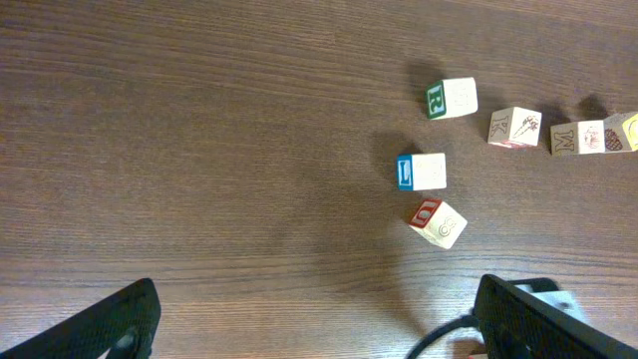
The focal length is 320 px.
The forward distance from the fingertips along the tool axis to the green-faced block is 8.7 inches.
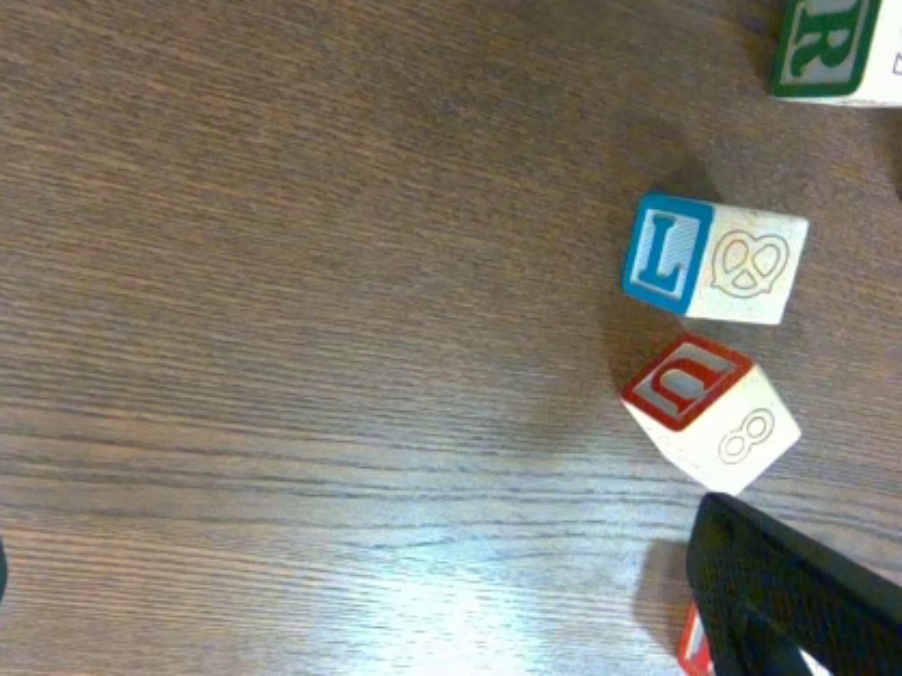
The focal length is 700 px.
The forward distance from the fingertips along the tool axis to the block at <879, 26> is 4.5 inches.
